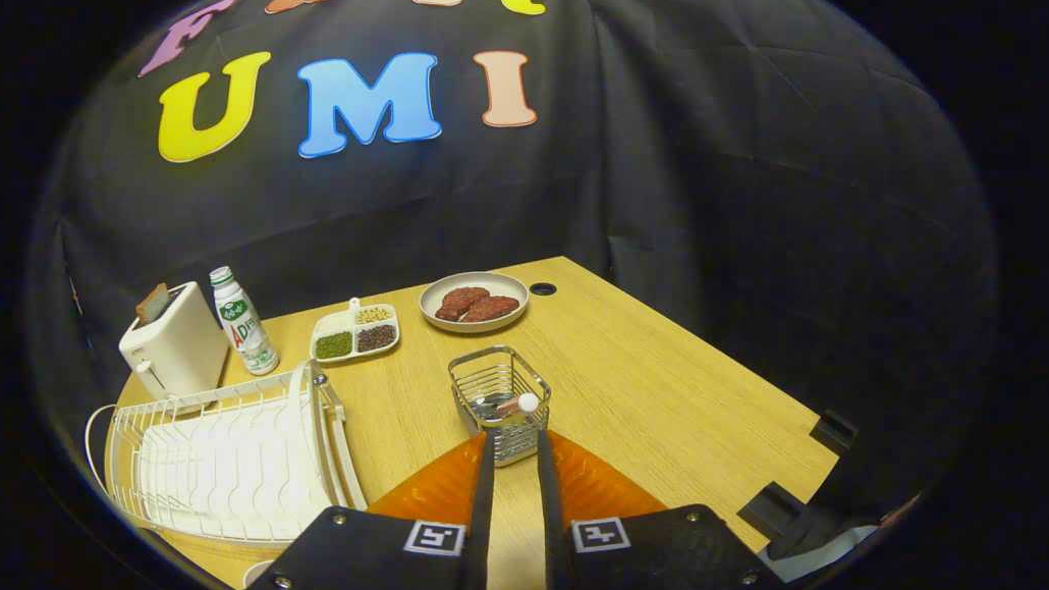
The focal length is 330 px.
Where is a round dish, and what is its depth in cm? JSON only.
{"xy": [502, 285], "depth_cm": 64.3}
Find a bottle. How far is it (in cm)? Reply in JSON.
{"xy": [244, 331], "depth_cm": 35.9}
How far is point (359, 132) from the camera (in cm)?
61.8
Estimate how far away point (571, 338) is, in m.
0.503
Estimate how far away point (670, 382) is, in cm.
38.4
